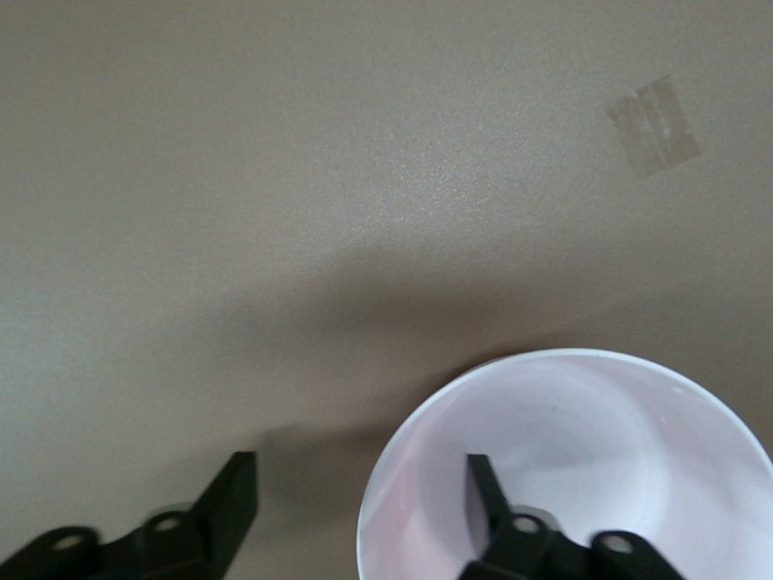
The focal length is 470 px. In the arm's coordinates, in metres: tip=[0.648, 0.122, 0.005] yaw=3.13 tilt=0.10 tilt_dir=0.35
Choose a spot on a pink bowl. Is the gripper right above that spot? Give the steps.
Pink bowl: pixel (604, 448)
Where the gripper would land: (365, 456)
Error right in the image ≈ 0.087 m
Error up in the image ≈ 0.005 m
Image right, in the arm's axes = (cos(yaw), sin(yaw)) = (cos(3.13), sin(3.13)) = (-1.000, 0.012)
Image up, in the arm's axes = (-sin(yaw), cos(yaw)) = (-0.012, -1.000)
Move = error right × image right + error up × image up = 0.087 × (-1.000, 0.012) + 0.005 × (-0.012, -1.000) = (-0.087, -0.004) m
Target = tip + move = (0.648, 0.122) + (-0.087, -0.004) = (0.561, 0.118) m
Length of the move = √((-0.087)² + (-0.004)²) = 0.087 m
Lined up (within 0.02 m)? 0.087 ≥ 0.02, so no
